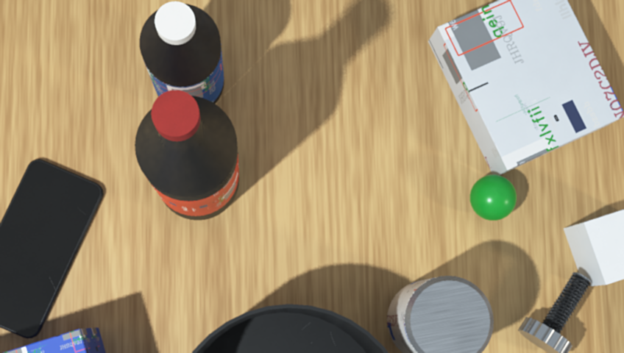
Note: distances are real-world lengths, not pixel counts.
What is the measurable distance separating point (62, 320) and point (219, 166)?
0.272 meters

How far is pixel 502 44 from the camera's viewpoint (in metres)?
0.901

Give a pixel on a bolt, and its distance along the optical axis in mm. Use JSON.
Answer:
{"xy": [556, 318], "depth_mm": 885}

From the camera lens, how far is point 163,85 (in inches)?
32.31

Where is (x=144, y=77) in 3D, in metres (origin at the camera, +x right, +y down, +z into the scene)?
(-0.158, -0.093, 0.925)

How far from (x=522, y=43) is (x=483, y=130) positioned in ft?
0.288

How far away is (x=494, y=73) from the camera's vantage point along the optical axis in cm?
89.7

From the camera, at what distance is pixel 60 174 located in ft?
2.947

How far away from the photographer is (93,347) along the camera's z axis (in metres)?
0.824

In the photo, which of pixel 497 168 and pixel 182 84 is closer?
pixel 182 84

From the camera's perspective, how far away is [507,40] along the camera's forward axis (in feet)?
2.959

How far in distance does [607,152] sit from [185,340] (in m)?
0.438

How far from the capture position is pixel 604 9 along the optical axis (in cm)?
96.5

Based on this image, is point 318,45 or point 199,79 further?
point 318,45

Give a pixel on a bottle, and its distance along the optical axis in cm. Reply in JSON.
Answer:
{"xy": [183, 51], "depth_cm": 76.4}

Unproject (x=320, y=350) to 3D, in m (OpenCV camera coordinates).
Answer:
(0.008, 0.159, 0.895)

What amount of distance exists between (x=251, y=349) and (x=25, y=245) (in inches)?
8.86

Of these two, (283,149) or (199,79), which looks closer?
(199,79)

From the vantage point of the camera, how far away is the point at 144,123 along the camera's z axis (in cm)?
72.0
